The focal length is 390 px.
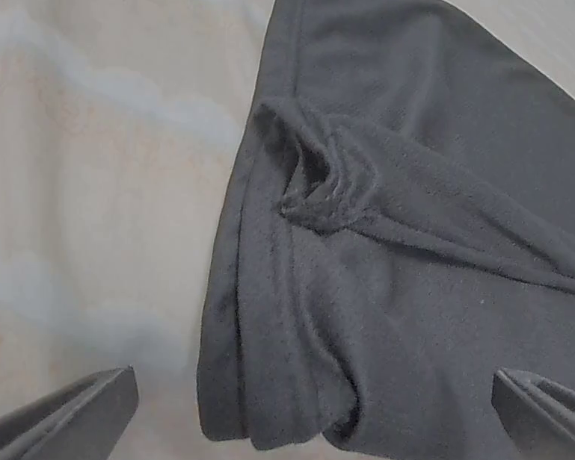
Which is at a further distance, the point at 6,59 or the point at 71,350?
the point at 6,59

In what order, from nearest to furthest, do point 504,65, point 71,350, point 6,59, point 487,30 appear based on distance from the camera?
point 71,350 < point 6,59 < point 504,65 < point 487,30

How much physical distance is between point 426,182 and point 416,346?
6.6 cm

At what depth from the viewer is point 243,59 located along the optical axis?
0.155 metres

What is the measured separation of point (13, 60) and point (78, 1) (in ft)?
0.137

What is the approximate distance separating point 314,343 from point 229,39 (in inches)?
5.05

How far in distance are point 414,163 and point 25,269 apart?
14.0 centimetres

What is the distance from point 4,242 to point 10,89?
0.173 feet

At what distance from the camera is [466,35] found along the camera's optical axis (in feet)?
0.806

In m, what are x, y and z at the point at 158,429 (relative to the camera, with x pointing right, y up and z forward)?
(-0.032, -0.050, 0.091)

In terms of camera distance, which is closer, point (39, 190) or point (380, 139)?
point (39, 190)

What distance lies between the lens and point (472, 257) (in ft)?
0.509

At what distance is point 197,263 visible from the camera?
0.372 feet

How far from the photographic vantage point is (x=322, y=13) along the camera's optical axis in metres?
0.182

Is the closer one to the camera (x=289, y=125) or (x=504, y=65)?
(x=289, y=125)

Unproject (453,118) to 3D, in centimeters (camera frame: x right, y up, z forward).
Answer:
(9.0, 6.0, 19.5)

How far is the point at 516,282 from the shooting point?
0.166m

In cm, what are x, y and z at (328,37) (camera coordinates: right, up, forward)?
(1.9, 9.4, 17.6)

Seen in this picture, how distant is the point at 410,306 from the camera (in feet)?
0.455

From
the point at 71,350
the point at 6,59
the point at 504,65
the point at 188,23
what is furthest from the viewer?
the point at 504,65

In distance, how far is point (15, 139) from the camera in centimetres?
10.1

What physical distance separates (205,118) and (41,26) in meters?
0.072

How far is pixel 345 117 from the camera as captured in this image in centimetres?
15.4
